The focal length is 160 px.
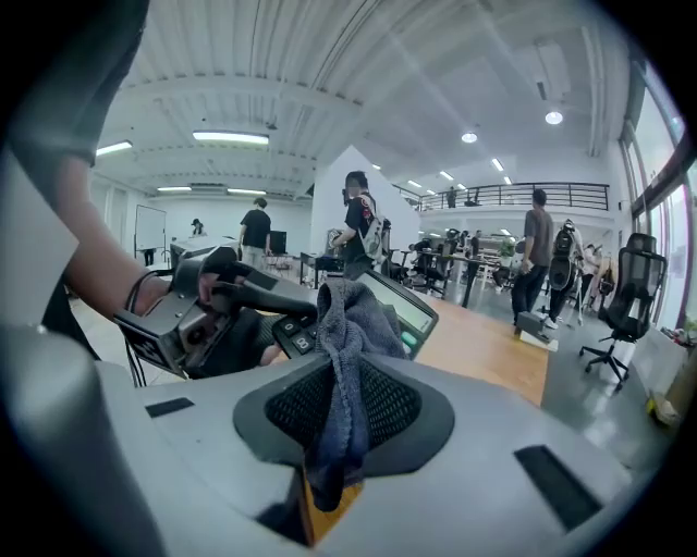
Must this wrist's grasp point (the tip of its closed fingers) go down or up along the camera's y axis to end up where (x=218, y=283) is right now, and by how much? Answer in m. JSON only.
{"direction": "up", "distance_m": 0.044}

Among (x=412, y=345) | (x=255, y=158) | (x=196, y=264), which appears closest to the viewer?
(x=196, y=264)

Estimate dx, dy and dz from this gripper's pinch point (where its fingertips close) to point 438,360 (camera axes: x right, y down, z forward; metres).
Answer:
(0.246, 0.179, 0.272)

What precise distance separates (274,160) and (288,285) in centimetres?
438.8

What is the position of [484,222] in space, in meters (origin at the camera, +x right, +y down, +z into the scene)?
(4.743, -1.824, 4.663)

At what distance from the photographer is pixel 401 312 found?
0.173m

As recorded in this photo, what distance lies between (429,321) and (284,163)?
455.6 cm

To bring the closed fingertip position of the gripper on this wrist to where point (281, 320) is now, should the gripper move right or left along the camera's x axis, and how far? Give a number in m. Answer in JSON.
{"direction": "left", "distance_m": 0.057}

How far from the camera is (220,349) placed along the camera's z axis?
0.135 meters

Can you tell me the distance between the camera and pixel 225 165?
3105mm

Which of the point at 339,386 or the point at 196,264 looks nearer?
the point at 339,386

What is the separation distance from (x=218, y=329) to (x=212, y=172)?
5587mm

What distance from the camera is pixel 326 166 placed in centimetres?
320.9

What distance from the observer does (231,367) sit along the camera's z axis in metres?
0.139

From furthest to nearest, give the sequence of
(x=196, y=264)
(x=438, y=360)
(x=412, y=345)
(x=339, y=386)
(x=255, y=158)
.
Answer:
(x=255, y=158) > (x=438, y=360) > (x=412, y=345) > (x=196, y=264) > (x=339, y=386)

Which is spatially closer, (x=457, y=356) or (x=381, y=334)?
(x=381, y=334)

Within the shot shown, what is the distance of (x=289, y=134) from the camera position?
2293 mm

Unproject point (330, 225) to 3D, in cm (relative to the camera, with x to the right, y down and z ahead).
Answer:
(-39.5, -104.9, 344.1)

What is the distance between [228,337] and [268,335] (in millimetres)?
44

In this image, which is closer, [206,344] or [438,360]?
[206,344]

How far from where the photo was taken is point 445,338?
1.602ft

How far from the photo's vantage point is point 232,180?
386.1cm

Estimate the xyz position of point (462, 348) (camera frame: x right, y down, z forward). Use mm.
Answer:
(355, 233, 428)

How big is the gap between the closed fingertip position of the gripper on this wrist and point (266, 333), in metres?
0.109

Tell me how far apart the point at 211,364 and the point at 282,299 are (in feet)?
0.339

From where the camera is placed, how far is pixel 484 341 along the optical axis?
1.513 feet

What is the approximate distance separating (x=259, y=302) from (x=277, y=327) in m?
0.028
